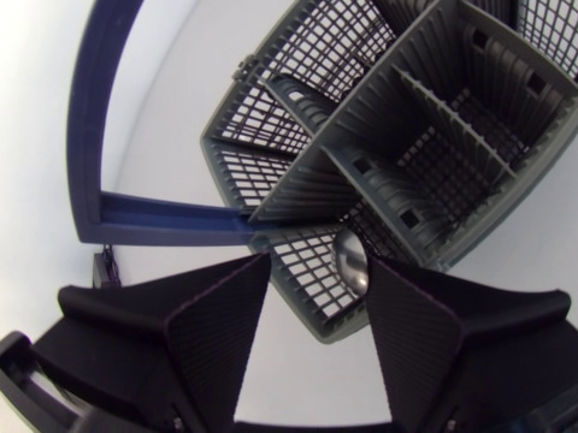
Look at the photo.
I want the one farther from the camera, the point at x=161, y=89 or the point at x=204, y=178.
the point at x=161, y=89
I want the one farther from the camera, the point at x=112, y=223 or the point at x=258, y=125.
the point at x=258, y=125
I want the one farther from the camera, the point at x=523, y=247 or the point at x=177, y=190.
the point at x=177, y=190
depth from camera for the point at x=201, y=231
Roughly is fine.
approximately 11 centimetres
